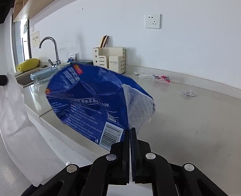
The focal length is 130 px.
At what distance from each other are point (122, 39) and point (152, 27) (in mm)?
205

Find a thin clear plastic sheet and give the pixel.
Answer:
(14, 114)

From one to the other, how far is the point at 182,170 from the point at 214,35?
2.268ft

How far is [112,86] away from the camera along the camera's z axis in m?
0.130

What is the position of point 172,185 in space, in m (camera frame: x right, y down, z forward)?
(0.026, 0.044, 0.048)

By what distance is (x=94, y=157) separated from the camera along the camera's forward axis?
259 millimetres

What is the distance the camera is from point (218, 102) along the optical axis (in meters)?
0.434

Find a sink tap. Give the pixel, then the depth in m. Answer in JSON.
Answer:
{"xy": [56, 51], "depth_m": 0.884}

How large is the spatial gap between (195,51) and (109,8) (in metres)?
0.601

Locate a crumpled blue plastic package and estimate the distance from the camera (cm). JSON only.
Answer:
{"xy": [93, 102], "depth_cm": 13.4}

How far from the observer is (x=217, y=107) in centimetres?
40.0

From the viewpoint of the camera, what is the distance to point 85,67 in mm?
140

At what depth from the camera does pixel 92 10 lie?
0.732 metres

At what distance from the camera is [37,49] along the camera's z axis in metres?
1.312

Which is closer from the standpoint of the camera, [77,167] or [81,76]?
[77,167]

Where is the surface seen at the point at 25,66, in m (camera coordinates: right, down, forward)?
(-1.168, -0.387, 1.182)

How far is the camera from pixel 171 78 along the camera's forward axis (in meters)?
0.665

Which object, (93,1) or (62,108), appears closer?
(62,108)

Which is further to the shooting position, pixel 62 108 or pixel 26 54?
pixel 26 54

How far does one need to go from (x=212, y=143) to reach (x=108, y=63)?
2.229 ft
